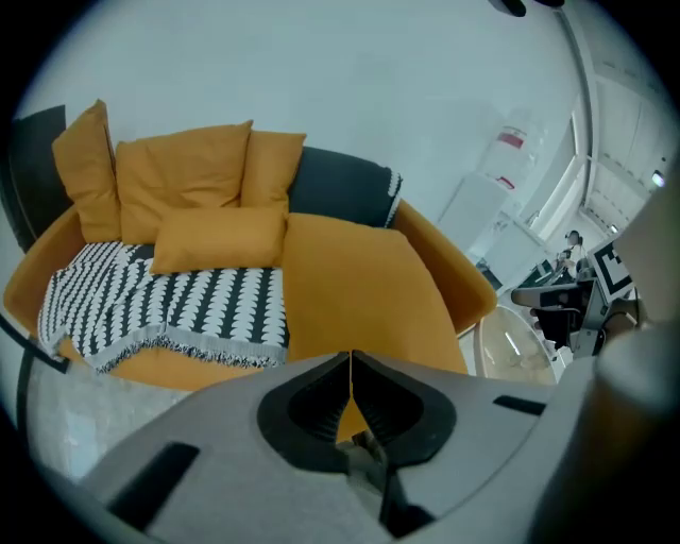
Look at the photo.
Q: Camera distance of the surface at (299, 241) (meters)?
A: around 0.346 m
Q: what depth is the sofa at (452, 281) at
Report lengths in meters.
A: around 0.436 m
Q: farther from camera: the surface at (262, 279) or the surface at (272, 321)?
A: the surface at (262, 279)
